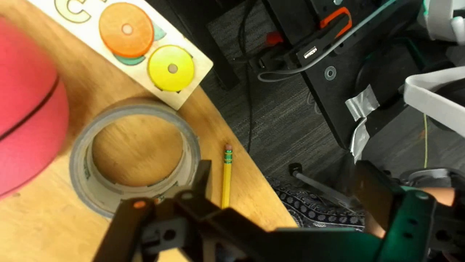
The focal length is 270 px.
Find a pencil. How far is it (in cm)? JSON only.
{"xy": [228, 147], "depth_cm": 26.4}
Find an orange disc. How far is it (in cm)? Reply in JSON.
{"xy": [125, 23], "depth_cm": 18.6}
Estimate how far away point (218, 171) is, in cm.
27.2
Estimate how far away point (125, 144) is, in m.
0.237
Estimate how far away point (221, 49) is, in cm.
113.9
